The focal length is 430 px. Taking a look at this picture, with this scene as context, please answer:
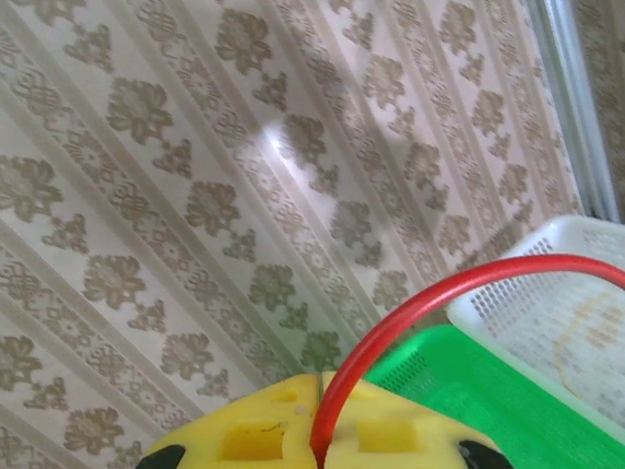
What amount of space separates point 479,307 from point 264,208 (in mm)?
362

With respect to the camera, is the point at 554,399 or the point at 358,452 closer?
the point at 358,452

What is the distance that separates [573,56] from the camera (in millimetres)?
649

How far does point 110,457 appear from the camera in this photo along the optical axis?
53.7cm

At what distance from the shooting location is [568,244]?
0.661 meters

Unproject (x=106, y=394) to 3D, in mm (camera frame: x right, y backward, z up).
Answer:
(-252, -516, -195)

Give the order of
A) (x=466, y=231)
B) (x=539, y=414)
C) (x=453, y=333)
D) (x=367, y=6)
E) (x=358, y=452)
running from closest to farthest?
(x=358, y=452) < (x=539, y=414) < (x=367, y=6) < (x=453, y=333) < (x=466, y=231)

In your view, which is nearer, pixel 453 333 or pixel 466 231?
pixel 453 333

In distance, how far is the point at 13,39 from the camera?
0.401 m

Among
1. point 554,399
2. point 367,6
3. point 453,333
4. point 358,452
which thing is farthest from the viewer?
point 453,333

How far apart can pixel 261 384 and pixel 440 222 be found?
0.365 meters

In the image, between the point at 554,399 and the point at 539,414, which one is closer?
the point at 554,399

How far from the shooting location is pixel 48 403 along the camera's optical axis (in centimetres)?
49.1

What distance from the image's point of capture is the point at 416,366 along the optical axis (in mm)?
632

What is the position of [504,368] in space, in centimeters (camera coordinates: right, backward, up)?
(23.9, -52.5, -16.8)

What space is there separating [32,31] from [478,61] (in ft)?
1.835

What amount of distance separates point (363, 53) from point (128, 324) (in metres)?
0.447

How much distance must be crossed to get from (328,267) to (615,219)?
577 mm

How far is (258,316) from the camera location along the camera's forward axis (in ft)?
1.891

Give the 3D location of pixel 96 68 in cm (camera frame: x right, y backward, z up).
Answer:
(-22.0, -43.4, 17.0)

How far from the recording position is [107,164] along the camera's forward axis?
45.9cm

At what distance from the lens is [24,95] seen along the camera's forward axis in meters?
0.415

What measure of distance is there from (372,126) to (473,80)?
185 millimetres
